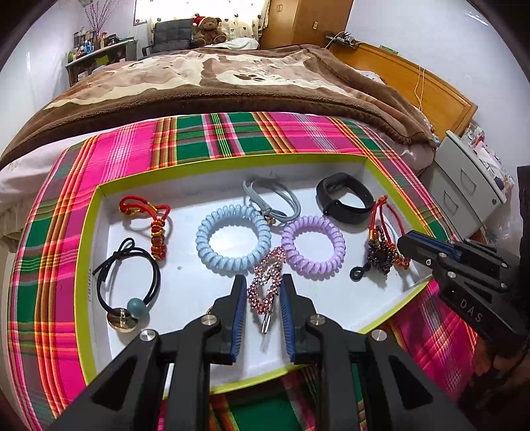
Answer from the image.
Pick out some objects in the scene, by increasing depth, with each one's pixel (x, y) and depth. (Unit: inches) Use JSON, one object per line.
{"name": "black cord bracelet", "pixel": [121, 319], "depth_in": 3.6}
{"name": "red braided bracelet", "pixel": [158, 248], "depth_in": 4.9}
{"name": "white shallow box", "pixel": [188, 288], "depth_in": 4.9}
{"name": "black fitness band", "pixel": [127, 249], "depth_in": 5.0}
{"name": "light blue coil hair tie", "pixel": [213, 260], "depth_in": 5.2}
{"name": "purple coil hair tie", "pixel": [297, 262], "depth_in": 5.6}
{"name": "light blue coil hair tie", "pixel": [265, 209], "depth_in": 6.1}
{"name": "black fitness band", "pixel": [333, 208], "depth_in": 6.7}
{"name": "brown blanket", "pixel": [301, 79], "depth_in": 31.8}

